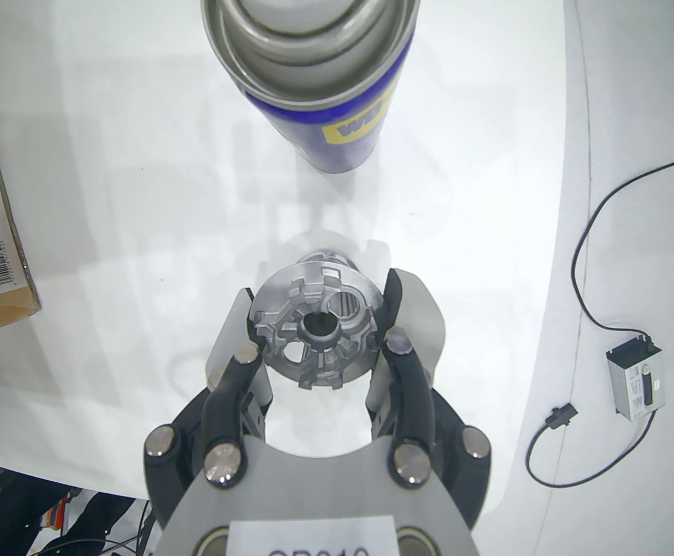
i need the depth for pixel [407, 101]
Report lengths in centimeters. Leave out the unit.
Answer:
12.2
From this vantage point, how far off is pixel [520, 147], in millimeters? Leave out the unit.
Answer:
120
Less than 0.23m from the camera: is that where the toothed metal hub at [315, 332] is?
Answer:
Yes.
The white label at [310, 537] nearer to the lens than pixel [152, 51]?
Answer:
Yes.
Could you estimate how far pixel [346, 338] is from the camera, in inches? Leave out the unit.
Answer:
3.9
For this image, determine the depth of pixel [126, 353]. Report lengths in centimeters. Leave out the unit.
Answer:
18.7
